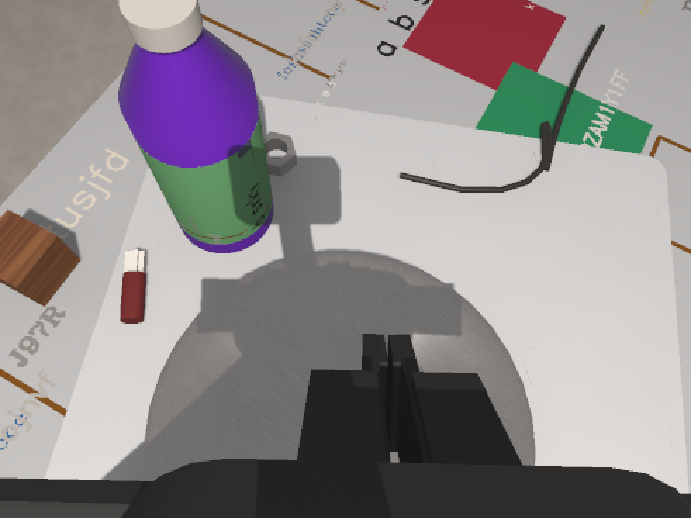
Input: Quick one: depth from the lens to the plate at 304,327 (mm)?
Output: Approximately 357 mm.
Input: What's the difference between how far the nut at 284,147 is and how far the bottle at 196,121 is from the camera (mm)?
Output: Approximately 146 mm.
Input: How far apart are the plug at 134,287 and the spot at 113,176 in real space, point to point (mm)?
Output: Approximately 93 mm.
